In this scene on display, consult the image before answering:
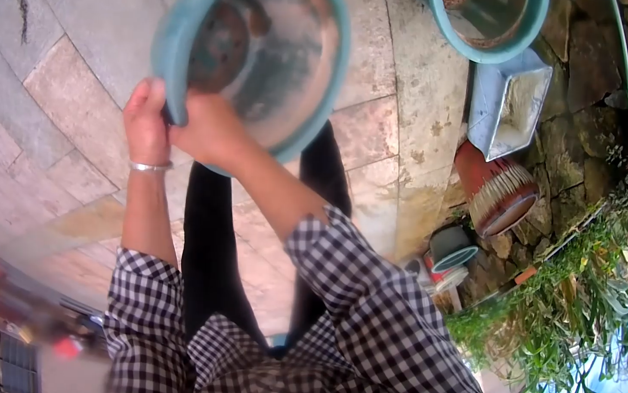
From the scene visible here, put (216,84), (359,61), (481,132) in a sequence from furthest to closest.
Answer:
(481,132) > (359,61) > (216,84)

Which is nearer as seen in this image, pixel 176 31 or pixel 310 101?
pixel 176 31

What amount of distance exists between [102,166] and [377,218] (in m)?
1.31

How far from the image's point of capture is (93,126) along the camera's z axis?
0.61 m

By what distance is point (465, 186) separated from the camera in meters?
0.98

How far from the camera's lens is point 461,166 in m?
1.04

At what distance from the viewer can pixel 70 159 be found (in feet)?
2.16

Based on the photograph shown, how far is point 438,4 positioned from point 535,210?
1.00 metres

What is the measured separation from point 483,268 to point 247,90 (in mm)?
1898

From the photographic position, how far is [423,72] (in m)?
0.71

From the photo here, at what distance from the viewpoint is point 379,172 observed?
1.07m

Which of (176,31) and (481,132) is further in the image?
(481,132)

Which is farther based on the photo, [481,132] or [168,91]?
[481,132]

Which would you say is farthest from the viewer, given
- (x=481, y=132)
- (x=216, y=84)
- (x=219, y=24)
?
(x=481, y=132)

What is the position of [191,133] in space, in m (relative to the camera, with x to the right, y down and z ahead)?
(-0.131, -0.067, 0.258)

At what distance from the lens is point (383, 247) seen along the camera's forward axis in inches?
68.39

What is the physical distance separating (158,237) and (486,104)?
92.3 cm

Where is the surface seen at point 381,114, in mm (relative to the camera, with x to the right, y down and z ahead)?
(221, -259, 812)

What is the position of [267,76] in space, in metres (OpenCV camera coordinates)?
(-0.106, -0.280, 0.569)

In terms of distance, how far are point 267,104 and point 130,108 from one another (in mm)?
371

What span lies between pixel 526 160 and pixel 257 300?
6.911ft

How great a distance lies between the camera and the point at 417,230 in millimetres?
1628

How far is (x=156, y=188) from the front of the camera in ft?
0.92
